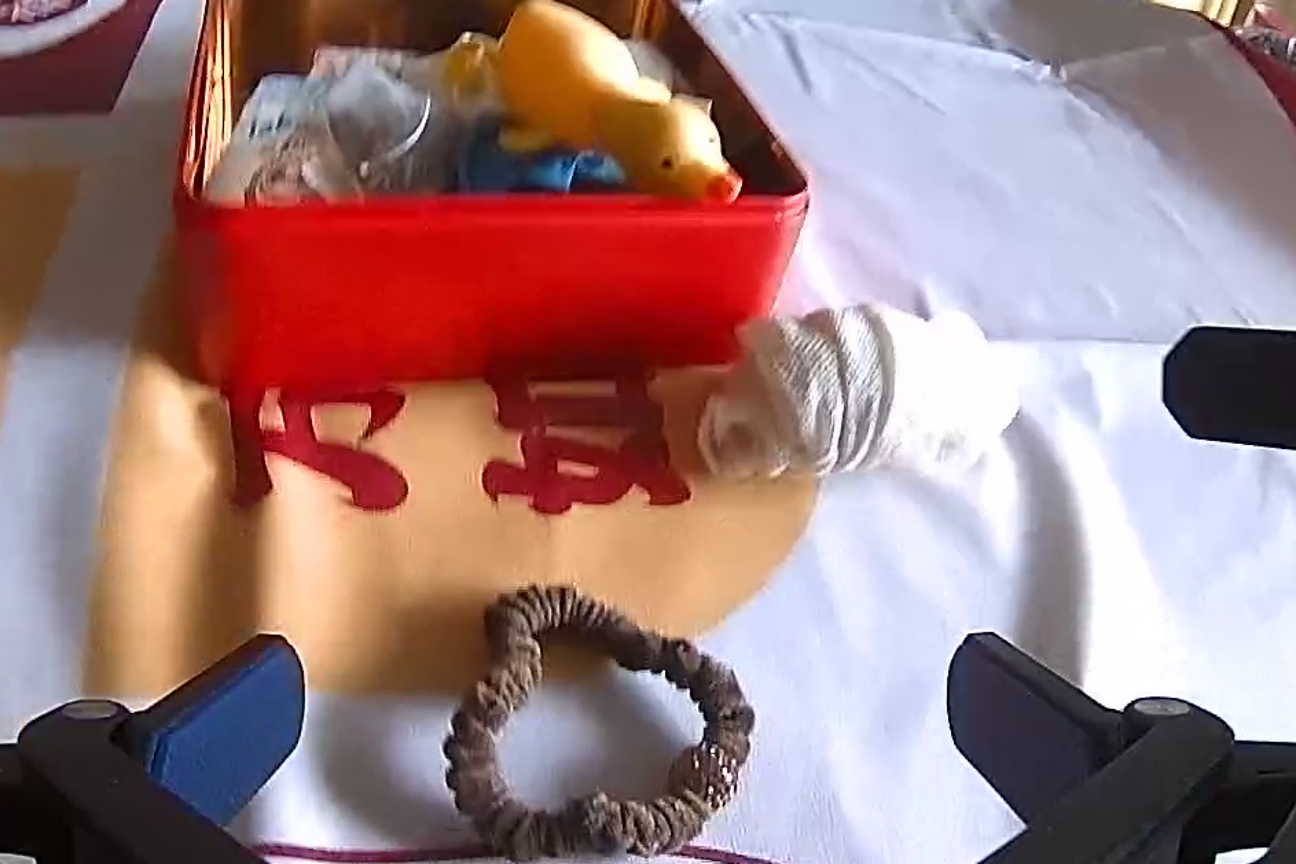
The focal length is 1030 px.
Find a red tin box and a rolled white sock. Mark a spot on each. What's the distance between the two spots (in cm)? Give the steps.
Red tin box: pixel (488, 289), depth ~ 27.5 cm
Rolled white sock: pixel (852, 392), depth ~ 26.7 cm
Gap in the image plane ~ 10.1 cm
Depth gap = 27.5 - 26.7 = 0.8 cm
Straight-line distance = sqrt(gap in the image plane**2 + depth gap**2) = sqrt(10.1**2 + 0.8**2) = 10.1 cm
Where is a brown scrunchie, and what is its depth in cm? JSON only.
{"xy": [598, 728], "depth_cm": 22.7}
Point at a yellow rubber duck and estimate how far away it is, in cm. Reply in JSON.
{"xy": [619, 110], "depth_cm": 28.9}
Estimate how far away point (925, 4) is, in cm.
62.2
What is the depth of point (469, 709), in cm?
21.1
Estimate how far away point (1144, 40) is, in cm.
58.8
